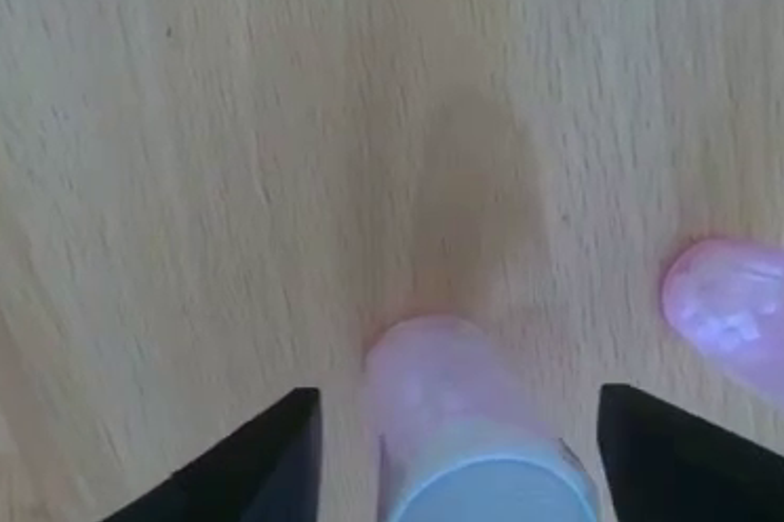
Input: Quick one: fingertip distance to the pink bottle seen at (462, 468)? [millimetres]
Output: 33 mm
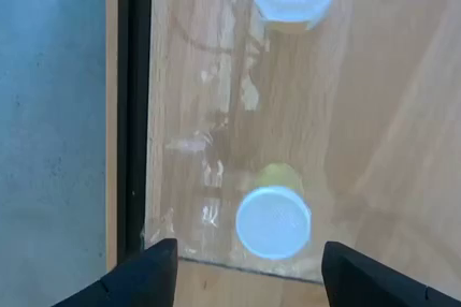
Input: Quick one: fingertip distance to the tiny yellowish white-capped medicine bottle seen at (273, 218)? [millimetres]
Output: 17 mm
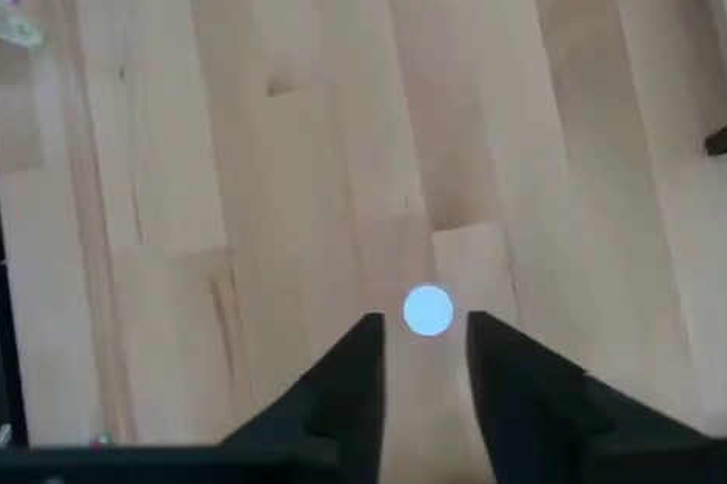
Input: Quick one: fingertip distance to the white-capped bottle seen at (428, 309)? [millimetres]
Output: 155 mm
